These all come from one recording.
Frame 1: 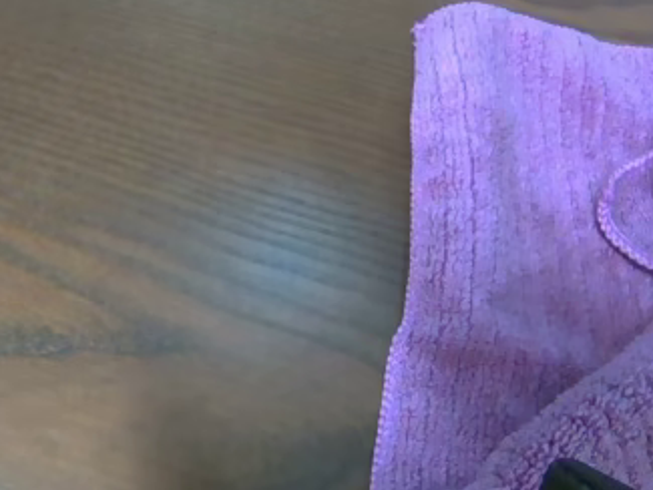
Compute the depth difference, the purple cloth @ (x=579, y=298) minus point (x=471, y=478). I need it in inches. 1.6 inches
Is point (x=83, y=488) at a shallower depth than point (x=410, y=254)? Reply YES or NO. YES
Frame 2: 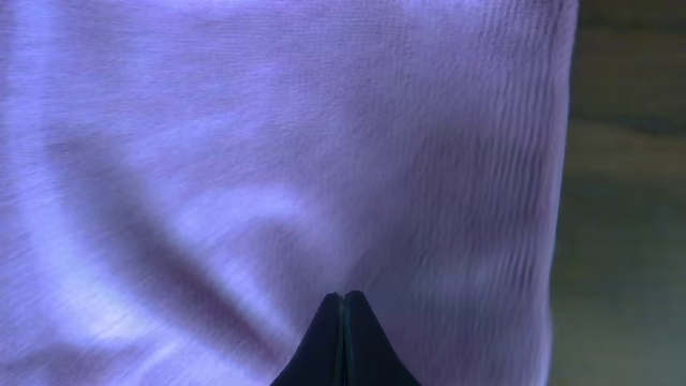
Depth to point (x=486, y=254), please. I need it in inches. 4.2 inches
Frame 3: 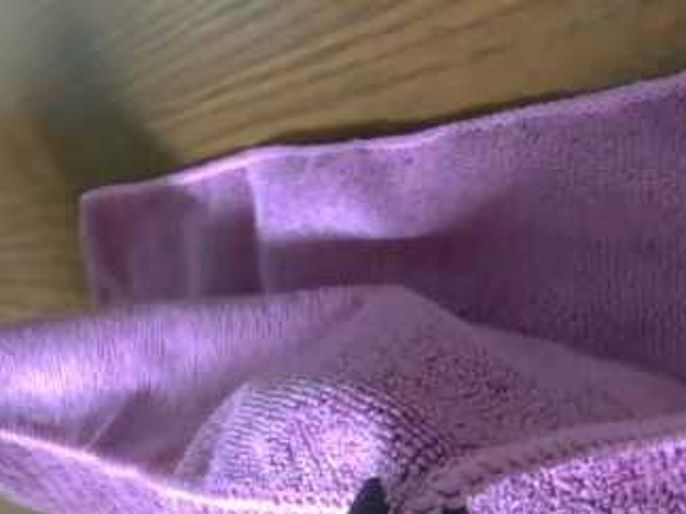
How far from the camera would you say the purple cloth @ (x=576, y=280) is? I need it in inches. 6.1 inches
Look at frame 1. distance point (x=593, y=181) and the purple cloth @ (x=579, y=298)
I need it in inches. 1.9 inches
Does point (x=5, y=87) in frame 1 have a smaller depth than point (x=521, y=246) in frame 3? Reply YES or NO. NO
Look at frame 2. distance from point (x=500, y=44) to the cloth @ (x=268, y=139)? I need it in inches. 3.0 inches
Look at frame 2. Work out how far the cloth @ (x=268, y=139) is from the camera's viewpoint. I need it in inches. 4.4 inches
